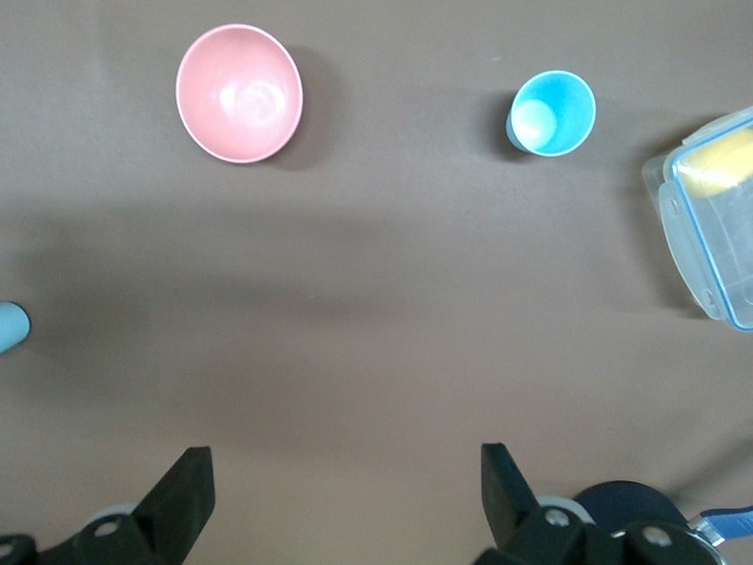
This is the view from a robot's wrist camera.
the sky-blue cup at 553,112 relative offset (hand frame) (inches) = 7.9 to the right, 8.1 up, 13.6 forward
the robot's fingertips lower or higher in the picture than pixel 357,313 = lower
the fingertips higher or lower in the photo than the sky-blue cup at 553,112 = lower
